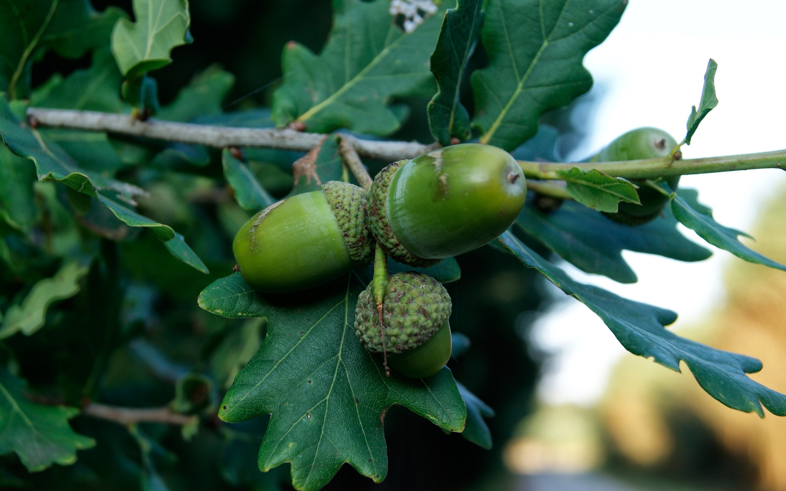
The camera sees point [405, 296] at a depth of 10 cm.
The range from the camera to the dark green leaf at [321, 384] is 11 cm.
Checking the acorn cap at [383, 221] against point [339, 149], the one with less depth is the acorn cap at [383, 221].
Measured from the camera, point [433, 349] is 10 cm away.
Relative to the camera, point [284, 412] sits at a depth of 11 cm.
